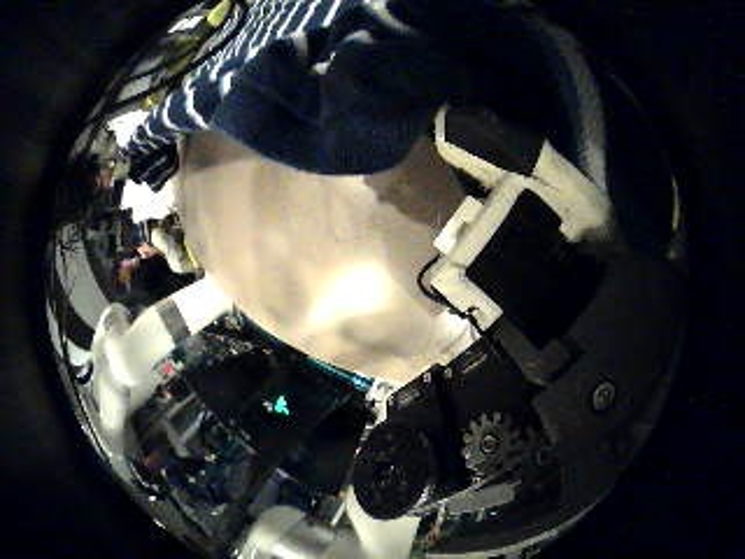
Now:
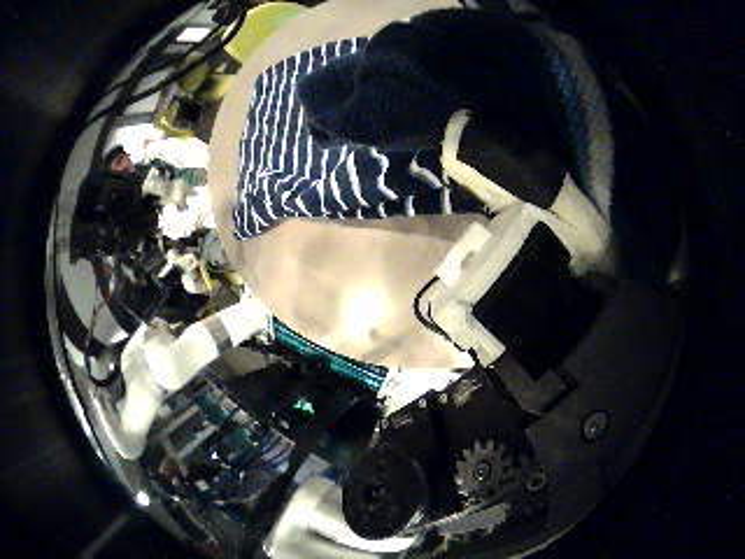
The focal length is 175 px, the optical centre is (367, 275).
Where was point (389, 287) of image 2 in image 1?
[373, 248]
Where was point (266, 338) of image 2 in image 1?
[237, 322]
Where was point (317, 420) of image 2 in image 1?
[296, 422]
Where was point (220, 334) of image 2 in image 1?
[174, 320]
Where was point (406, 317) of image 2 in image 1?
[404, 308]
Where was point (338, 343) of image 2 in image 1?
[301, 339]
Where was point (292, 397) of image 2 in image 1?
[256, 399]
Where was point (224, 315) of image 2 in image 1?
[181, 297]
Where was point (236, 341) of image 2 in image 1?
[195, 327]
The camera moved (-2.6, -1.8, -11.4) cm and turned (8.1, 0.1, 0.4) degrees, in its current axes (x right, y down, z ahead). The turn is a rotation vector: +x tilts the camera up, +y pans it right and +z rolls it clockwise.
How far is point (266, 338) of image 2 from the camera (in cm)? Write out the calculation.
Same point in image 1: (237, 322)
Lens distortion: too large to triangulate
Estimated depth ≈ 47.0 cm
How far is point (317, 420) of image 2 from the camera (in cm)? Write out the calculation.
Same point in image 1: (296, 422)
Lens distortion: too large to triangulate
Estimated depth ≈ 31.7 cm
